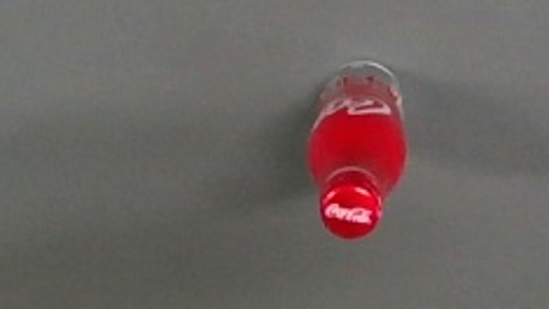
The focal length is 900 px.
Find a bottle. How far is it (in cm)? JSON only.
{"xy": [358, 150], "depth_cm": 43.7}
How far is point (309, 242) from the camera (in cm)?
59.8
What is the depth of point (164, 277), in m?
0.604
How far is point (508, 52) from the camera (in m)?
0.568
